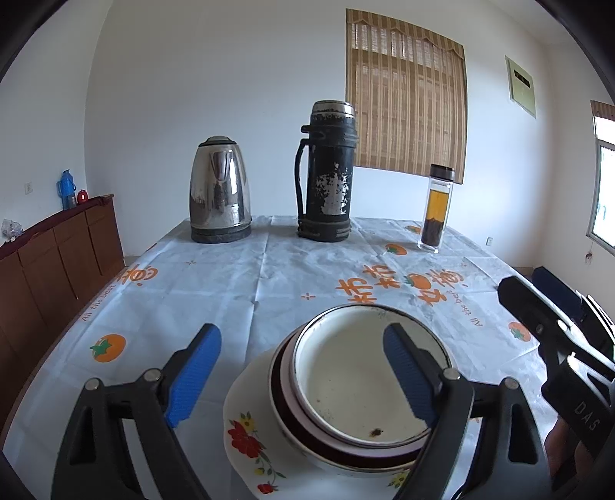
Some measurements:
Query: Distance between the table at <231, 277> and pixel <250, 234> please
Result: About 216 millimeters
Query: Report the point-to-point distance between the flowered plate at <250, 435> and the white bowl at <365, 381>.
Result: About 92 millimeters
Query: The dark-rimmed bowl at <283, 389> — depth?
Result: About 108 millimeters
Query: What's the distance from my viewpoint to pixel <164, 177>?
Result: About 1646 millimeters
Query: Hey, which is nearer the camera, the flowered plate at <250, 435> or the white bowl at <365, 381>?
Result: The flowered plate
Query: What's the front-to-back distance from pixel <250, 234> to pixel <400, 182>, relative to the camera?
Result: About 1169 millimeters
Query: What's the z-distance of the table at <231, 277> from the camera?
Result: About 386 millimeters
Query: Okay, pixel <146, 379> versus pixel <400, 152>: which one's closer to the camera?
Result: Pixel <146, 379>
